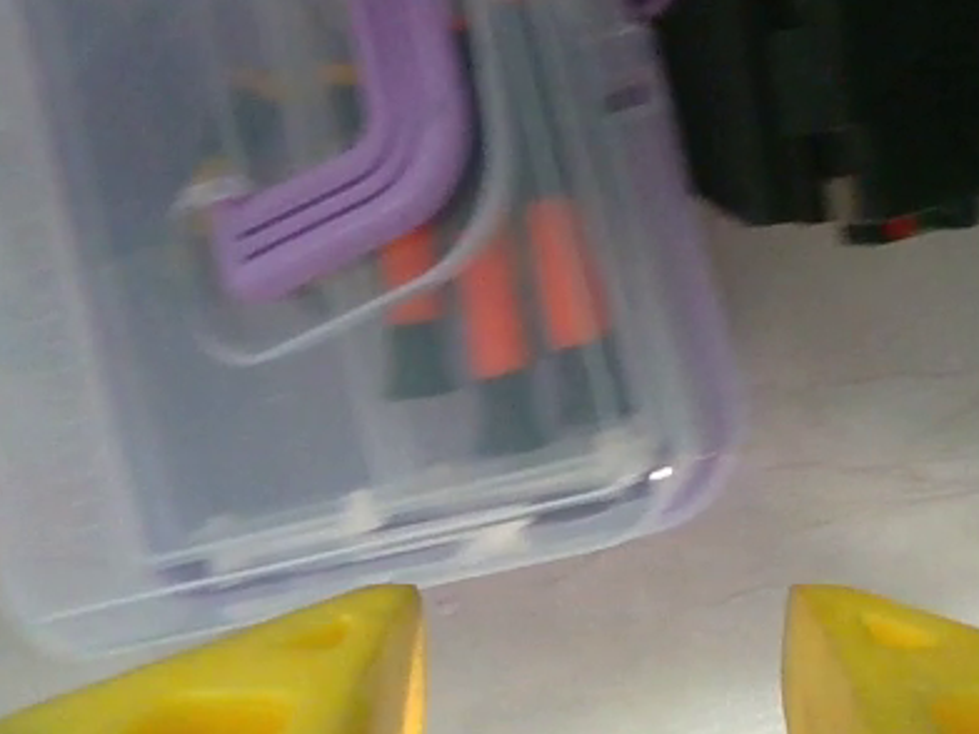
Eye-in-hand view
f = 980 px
aligned with the purple carry handle at <398, 3> within 3 cm?
1) Yes 2) No
Answer: 2
Advance the TCP 6.8 cm along its approach direction: would it remain short of the purple carry handle at <398, 3>?
1) No 2) Yes
Answer: 2
